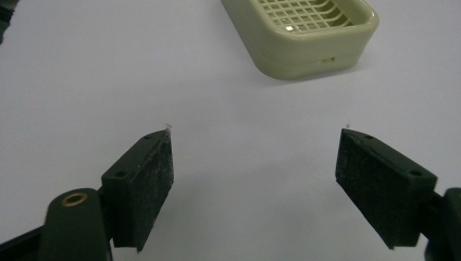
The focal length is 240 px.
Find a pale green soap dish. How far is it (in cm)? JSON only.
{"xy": [306, 36], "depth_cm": 14.3}
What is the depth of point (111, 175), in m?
0.065
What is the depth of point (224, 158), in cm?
12.9
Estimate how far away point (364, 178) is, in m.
0.081
